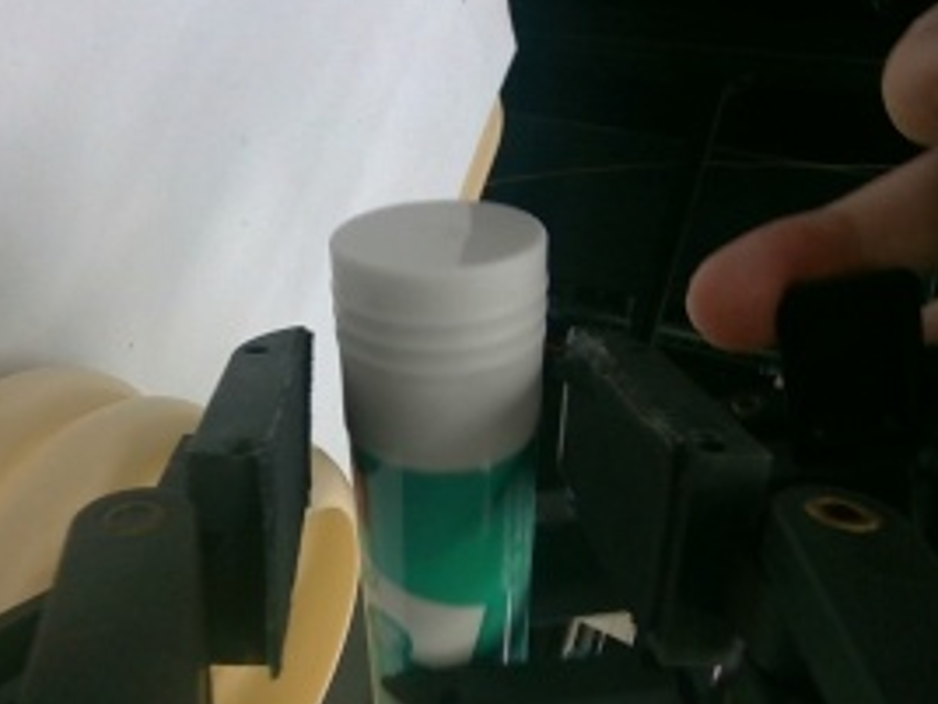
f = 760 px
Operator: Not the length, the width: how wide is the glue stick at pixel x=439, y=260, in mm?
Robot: 23 mm
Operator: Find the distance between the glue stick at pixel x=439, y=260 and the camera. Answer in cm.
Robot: 9 cm
